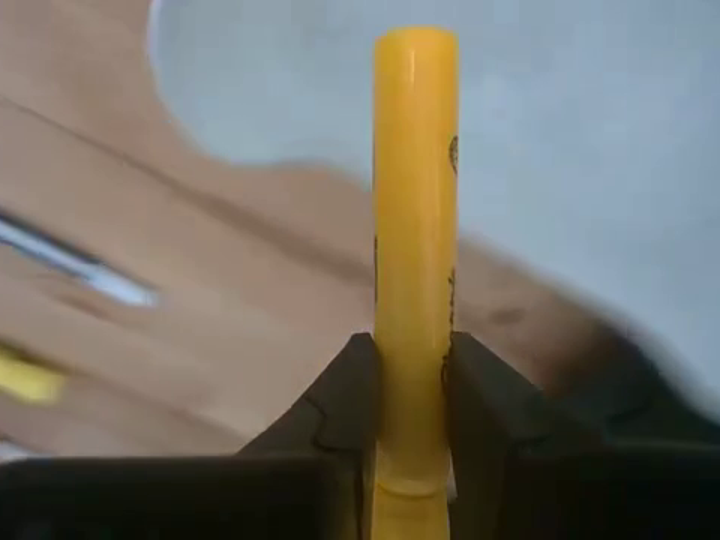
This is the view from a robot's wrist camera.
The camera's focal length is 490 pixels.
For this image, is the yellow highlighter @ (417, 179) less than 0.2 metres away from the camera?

Yes.

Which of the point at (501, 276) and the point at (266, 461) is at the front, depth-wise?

The point at (266, 461).

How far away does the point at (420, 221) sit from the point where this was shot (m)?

Approx. 0.093 metres.

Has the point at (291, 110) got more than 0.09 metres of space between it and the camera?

Yes.

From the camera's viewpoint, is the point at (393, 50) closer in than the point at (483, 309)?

Yes.

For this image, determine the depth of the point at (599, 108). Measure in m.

Approx. 0.163 metres.

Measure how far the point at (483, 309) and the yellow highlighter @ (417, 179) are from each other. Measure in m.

Approx. 0.141 metres.

